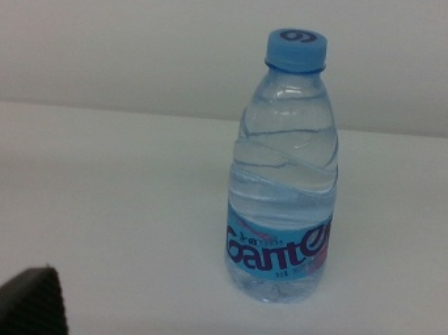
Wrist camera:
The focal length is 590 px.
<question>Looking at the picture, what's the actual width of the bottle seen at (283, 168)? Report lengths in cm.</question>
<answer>5.9 cm</answer>
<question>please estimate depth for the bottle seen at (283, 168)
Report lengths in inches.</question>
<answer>12.9 in</answer>
